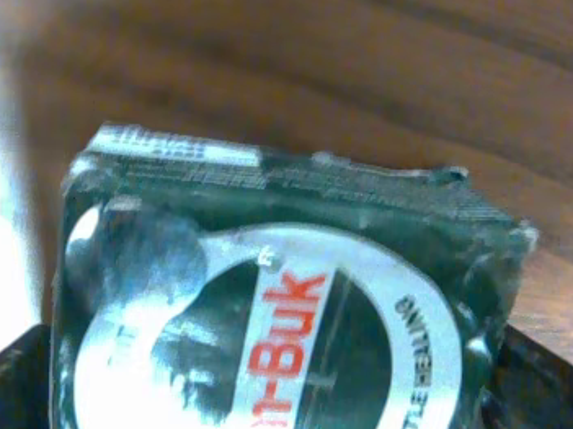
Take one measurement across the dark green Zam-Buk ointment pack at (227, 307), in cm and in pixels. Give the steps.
Real size ≈ 6.3 cm
Edges: (54, 291), (501, 333)
Size in pixels = √((501 − 54)² + (333 − 291)²) = 449 px
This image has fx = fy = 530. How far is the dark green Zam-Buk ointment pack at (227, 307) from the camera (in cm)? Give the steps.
Depth = focal length × real size / size in pixels = 530 × 6.3 / 449 = 7.4 cm
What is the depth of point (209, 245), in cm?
6.9
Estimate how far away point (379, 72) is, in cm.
8.6
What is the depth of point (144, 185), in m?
0.068
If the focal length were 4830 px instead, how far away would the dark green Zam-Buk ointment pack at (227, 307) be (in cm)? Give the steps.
Depth = focal length × real size / size in pixels = 4830 × 6.3 / 449 = 67.8 cm
